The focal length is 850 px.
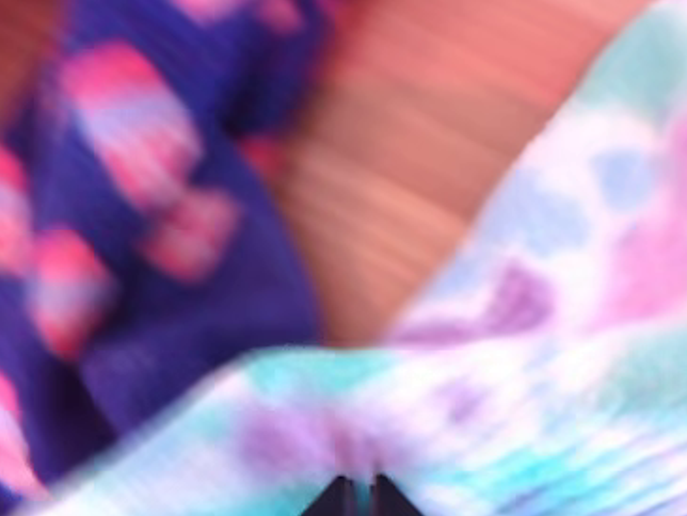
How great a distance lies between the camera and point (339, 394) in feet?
0.411

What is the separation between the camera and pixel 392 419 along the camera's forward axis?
4.88 inches

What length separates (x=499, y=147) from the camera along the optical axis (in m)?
0.142

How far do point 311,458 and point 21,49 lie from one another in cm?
9.4

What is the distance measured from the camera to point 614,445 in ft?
0.391

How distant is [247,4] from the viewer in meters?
0.136

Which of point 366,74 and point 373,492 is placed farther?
point 366,74

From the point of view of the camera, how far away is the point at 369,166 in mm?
146

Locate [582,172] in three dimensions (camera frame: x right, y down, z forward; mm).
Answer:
(36, -13, 130)

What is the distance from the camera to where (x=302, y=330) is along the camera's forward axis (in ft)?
0.437

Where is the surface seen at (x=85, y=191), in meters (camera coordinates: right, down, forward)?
(-0.038, -0.010, 0.128)

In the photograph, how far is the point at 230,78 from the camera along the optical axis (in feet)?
0.452

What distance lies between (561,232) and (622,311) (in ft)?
0.048

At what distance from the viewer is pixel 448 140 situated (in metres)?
0.144

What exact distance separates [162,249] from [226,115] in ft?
0.081

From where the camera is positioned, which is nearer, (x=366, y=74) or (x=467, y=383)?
(x=467, y=383)

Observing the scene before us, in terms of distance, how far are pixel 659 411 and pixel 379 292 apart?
0.158ft

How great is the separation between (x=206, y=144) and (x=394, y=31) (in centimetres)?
3.8

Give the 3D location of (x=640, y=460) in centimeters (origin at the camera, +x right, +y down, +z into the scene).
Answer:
(4.2, 2.9, 11.9)

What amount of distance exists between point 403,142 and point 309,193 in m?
0.018
